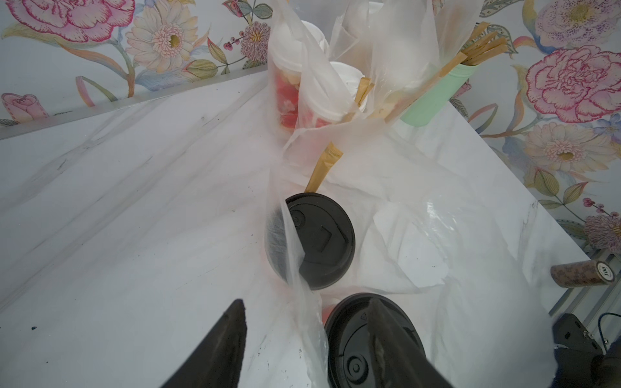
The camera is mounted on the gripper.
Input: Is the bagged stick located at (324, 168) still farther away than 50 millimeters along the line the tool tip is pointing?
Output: Yep.
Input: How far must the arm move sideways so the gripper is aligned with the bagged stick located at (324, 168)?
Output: Right 1.5 centimeters.
